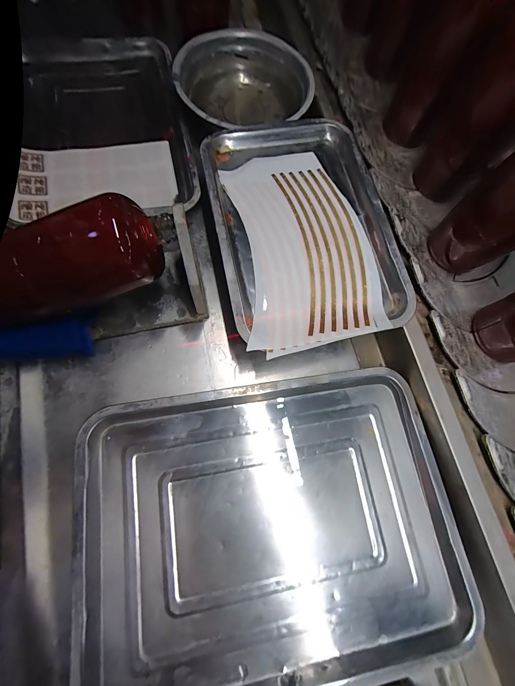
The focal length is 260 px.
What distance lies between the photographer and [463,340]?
33.0 centimetres

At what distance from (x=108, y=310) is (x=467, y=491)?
1.483 ft

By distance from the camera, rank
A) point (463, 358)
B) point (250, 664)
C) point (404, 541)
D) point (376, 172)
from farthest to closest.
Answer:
point (376, 172)
point (463, 358)
point (404, 541)
point (250, 664)

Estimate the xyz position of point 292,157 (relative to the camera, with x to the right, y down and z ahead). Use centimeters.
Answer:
(4.6, -24.8, 35.3)

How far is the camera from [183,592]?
0.860ft

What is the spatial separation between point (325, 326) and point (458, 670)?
370 mm

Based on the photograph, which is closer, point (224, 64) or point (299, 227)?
point (299, 227)

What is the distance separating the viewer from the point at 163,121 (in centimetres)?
40.6

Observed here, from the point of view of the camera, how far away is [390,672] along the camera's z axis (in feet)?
0.800

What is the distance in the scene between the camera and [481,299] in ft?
1.149

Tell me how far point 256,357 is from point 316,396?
0.291ft

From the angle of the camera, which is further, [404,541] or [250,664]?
[404,541]

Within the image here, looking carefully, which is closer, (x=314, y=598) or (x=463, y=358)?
(x=314, y=598)

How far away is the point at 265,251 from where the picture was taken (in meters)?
0.319

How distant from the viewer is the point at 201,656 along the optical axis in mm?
248

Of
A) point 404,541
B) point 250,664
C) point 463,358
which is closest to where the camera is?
point 250,664

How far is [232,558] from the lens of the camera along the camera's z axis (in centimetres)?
27.5

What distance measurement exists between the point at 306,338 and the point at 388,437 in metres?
0.168

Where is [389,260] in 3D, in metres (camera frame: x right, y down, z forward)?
(0.157, -0.098, 0.314)

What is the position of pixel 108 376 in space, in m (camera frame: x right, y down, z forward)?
(-0.175, 0.039, 0.311)

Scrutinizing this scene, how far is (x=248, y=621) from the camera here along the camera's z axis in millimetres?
259

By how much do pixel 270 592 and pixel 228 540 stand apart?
6.3 centimetres

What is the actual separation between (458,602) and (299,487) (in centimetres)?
18.7
